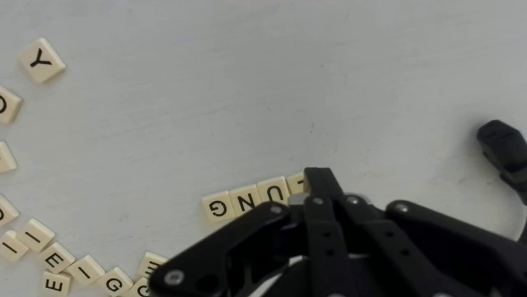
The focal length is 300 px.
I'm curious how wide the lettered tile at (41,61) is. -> 2.0cm.
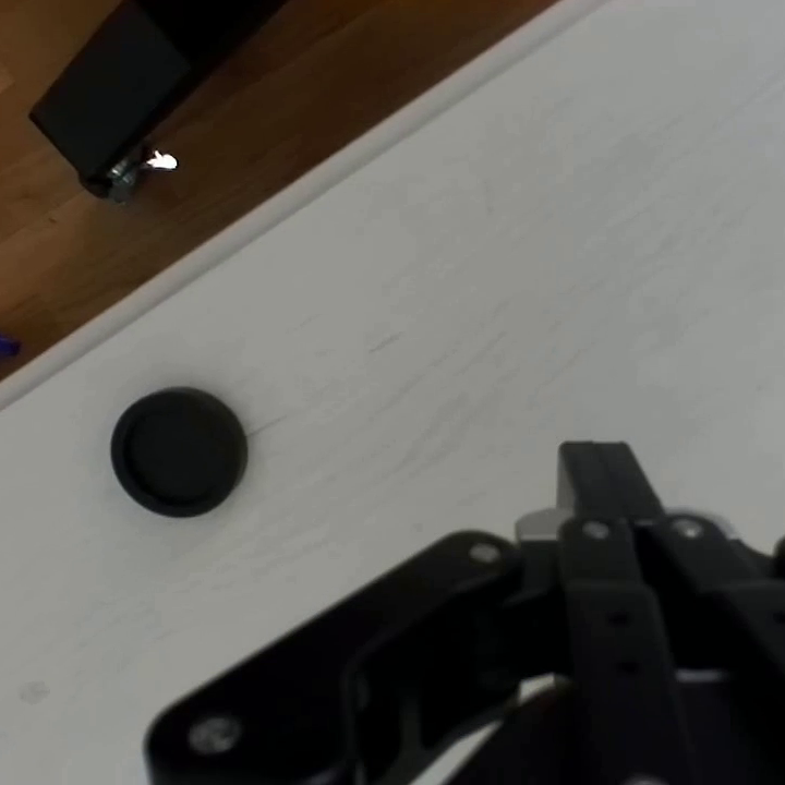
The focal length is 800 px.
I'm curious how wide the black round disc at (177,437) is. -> 3.2cm.
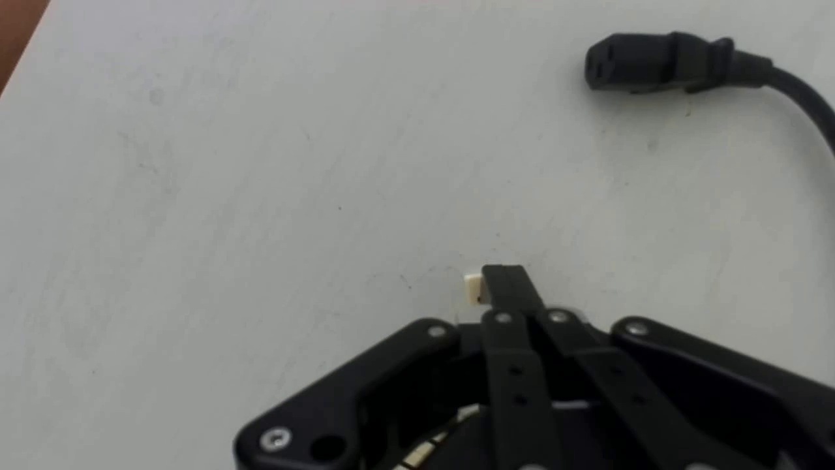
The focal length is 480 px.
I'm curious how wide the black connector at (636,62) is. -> 1.7cm.
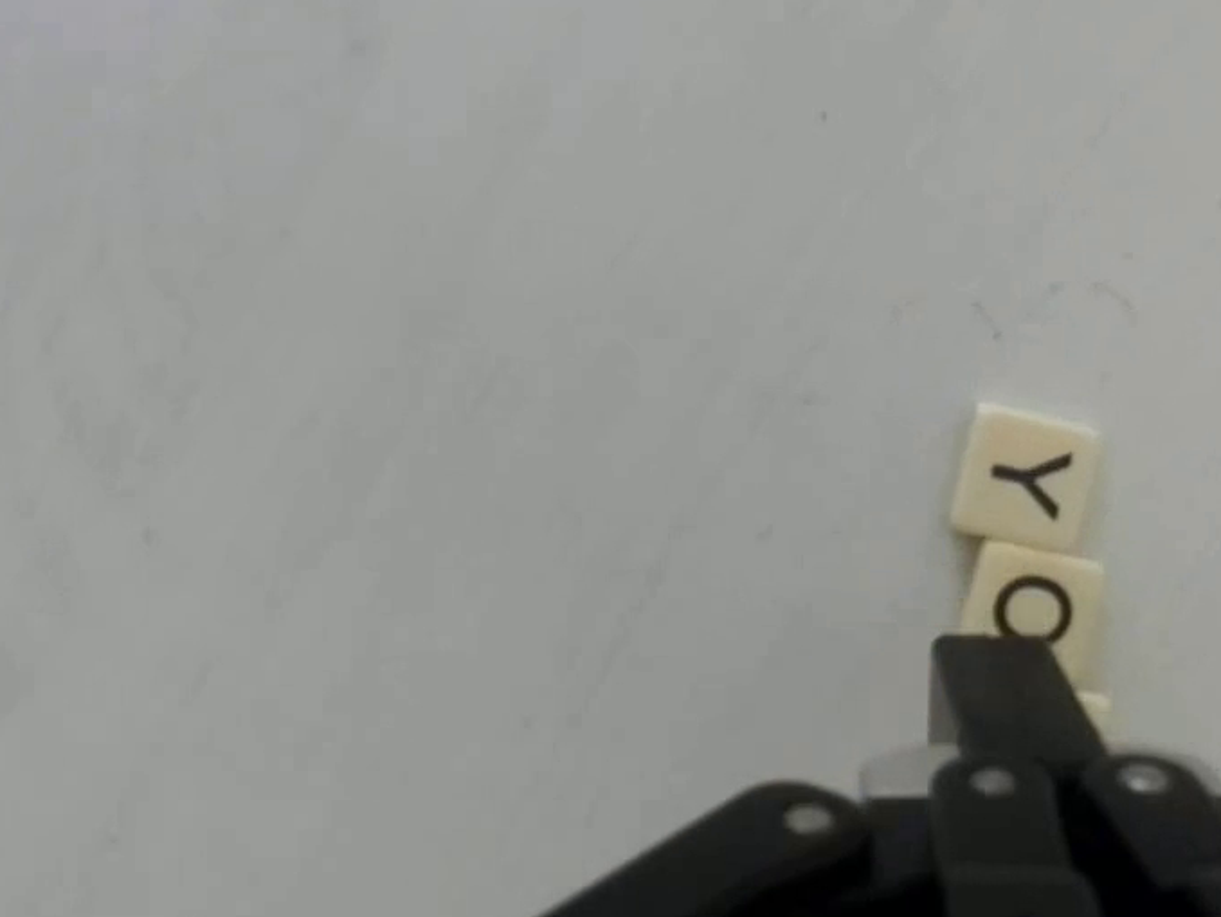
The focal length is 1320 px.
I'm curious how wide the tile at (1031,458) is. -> 1.9cm.
